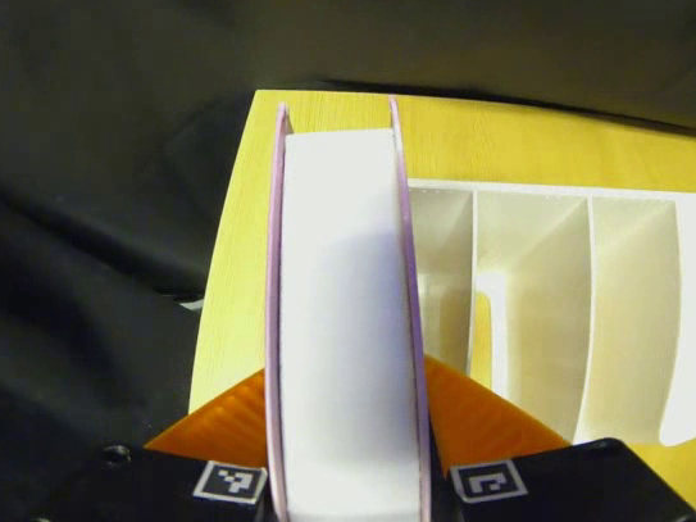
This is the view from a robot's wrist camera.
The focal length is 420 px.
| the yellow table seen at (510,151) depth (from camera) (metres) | 0.484 |
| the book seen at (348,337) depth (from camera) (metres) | 0.108 |
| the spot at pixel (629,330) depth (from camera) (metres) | 0.304 |
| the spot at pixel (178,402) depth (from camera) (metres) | 0.678 |
